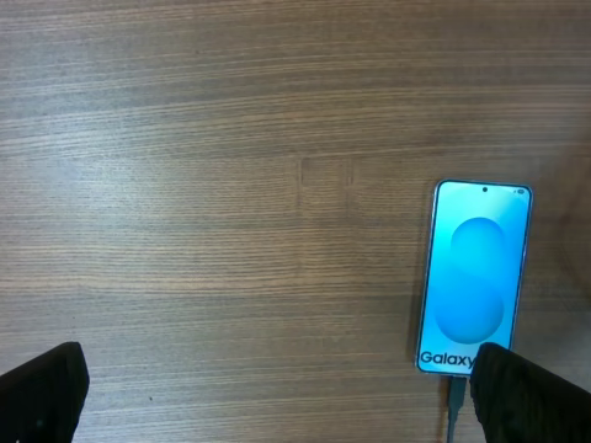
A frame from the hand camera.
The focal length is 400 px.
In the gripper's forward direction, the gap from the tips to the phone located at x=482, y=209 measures 191 mm.
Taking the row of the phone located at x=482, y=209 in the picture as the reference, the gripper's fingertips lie below it.
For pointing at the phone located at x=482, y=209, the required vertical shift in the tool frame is down.
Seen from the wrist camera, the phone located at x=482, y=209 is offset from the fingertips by 143 mm right.
